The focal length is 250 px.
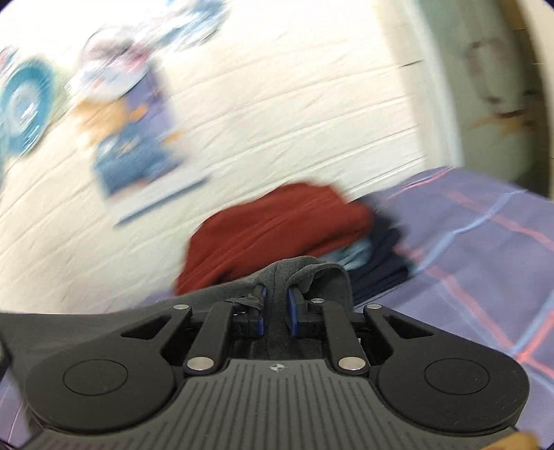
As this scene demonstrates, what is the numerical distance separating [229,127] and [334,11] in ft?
1.130

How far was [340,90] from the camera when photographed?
454 mm

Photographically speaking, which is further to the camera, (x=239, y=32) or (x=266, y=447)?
(x=239, y=32)

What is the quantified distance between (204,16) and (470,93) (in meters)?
0.674

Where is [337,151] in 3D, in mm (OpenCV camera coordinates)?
(119, -146, 491)

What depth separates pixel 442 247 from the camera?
0.270m

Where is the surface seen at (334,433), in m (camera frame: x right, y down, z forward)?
(0.010, 0.038, 0.035)

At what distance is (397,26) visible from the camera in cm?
41.0

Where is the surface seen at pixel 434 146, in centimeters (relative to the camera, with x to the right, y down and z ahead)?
(37.5, -18.9, 51.7)

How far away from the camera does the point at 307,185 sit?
1.237 feet

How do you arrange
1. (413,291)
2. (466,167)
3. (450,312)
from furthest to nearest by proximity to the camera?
(466,167) → (413,291) → (450,312)

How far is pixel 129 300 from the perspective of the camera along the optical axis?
1.602ft

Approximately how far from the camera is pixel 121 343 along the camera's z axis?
57 millimetres

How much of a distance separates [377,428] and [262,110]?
0.476 metres

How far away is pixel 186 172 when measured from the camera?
44.4 centimetres

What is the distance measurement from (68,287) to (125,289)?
16.5 cm

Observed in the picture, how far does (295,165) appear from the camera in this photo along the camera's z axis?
1.584 ft

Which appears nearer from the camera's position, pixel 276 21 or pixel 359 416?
pixel 359 416

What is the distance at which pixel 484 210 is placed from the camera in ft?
0.926

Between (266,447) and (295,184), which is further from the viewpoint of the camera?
(295,184)

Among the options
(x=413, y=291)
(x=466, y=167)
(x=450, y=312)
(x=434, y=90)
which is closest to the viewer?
(x=450, y=312)

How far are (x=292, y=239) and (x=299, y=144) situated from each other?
0.260 m

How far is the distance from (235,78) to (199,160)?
16.6cm
